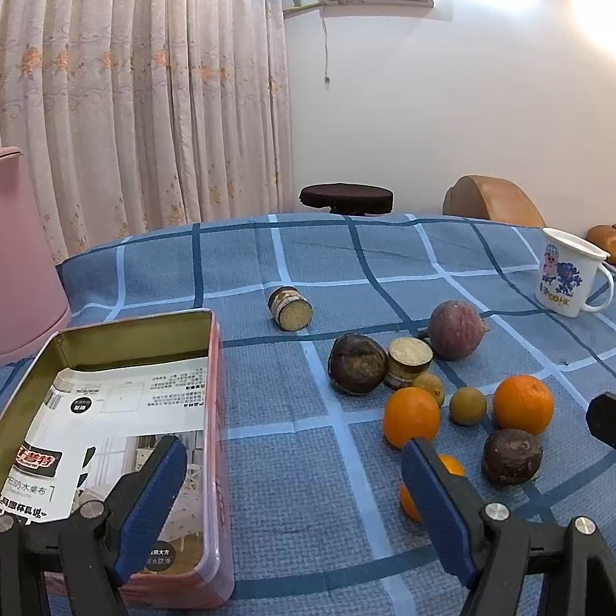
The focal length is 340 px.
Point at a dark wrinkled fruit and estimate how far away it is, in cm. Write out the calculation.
Location: (357, 360)
Endpoints: (348, 393), (367, 336)
Size in pixels = sqrt((367 - 348)**2 + (393 - 336)**2) = 60 px
Real size ~ 4.3 cm
Depth = focal length * real size / size in pixels = 340 * 4.3 / 60 = 24.4 cm
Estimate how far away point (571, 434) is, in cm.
18.6
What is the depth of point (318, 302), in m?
0.36
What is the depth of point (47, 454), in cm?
18.4
